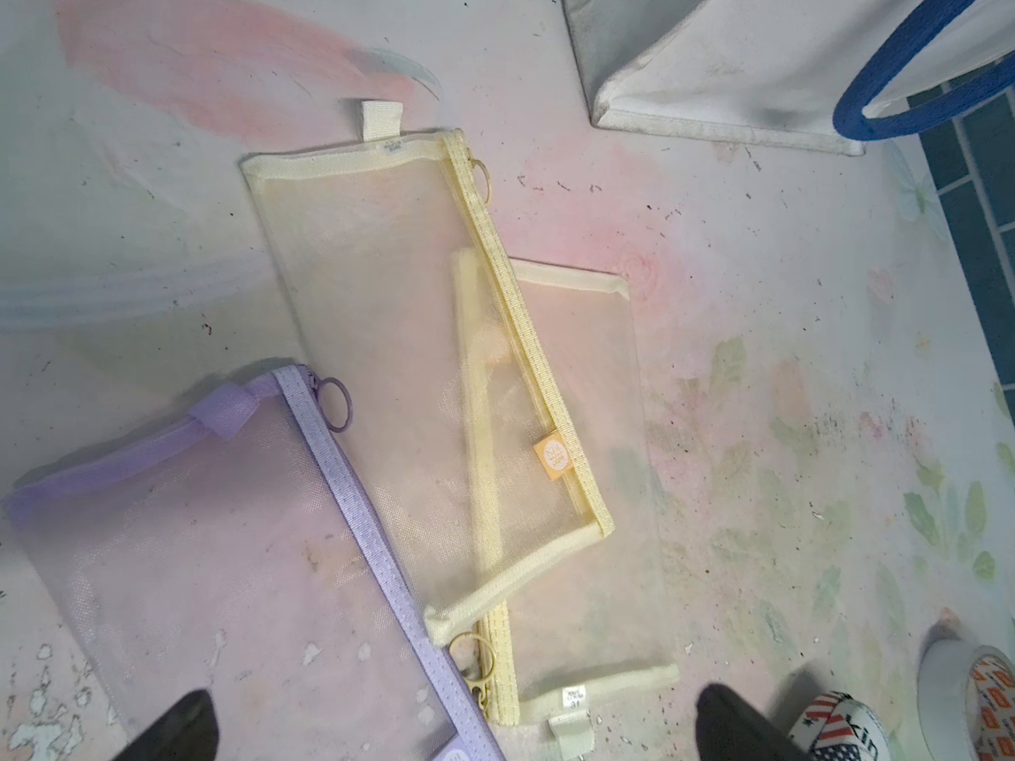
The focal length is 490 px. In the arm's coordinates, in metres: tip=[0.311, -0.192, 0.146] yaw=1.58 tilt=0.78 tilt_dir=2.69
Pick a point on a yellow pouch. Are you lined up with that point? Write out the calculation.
Yellow pouch: pixel (401, 330)
Where the gripper would land if lowered straight down: (335, 602)
Offset right in the picture ≈ 0.026 m
Offset up in the picture ≈ 0.122 m
Picture right, in the arm's axes = (cos(yaw), sin(yaw)) = (cos(1.58), sin(1.58)) = (-0.009, 1.000)
Picture up, in the arm's axes = (-sin(yaw), cos(yaw)) = (-1.000, -0.009)
Move = offset right * picture right + offset up * picture up = 0.026 * (-0.009, 1.000) + 0.122 * (-1.000, -0.009) = (-0.122, 0.025) m
Goal = tip + move = (0.311, -0.192) + (-0.122, 0.025) = (0.189, -0.167) m
Distance to move = sqrt((-0.122)^2 + 0.025^2) = 0.125 m
Lined up (within 0.02 m)? 0.125 >= 0.02, so no
